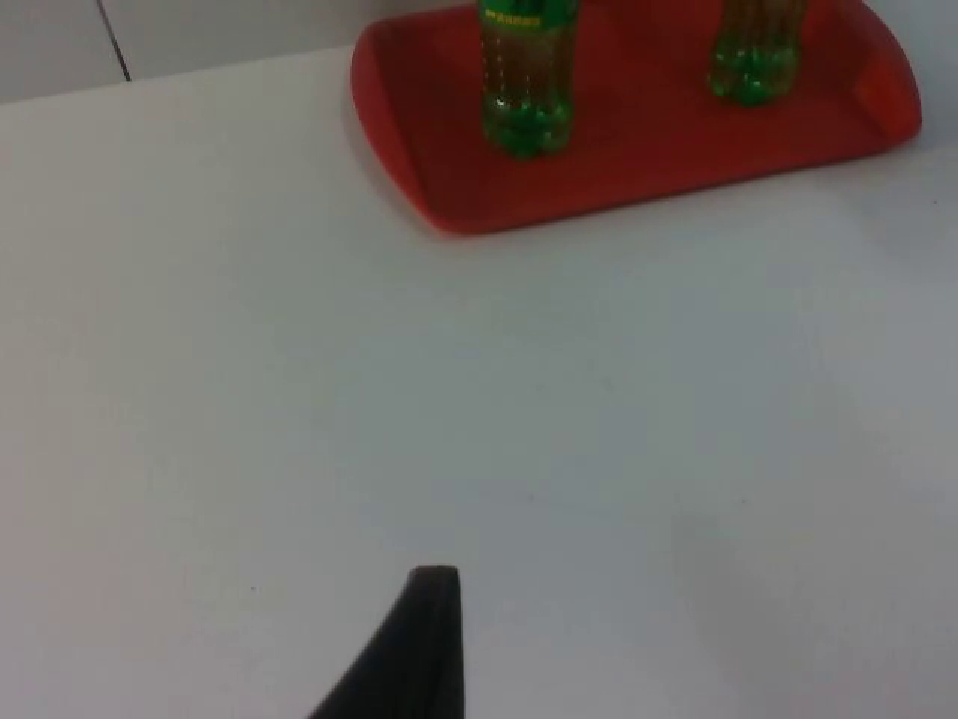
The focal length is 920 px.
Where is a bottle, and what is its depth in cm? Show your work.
Position in the image: (527, 33)
Opposite edges: (484, 78), (571, 78)
Span in pixels = 571 - 484 = 87 px
Real span ≈ 5.6 cm
Depth = focal length * real span / span in pixels = 920 * 5.6 / 87 = 59.2 cm
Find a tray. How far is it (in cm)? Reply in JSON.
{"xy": [653, 135], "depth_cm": 63.6}
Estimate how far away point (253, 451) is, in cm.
48.2
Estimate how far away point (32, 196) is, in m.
0.617
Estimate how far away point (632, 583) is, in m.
0.429
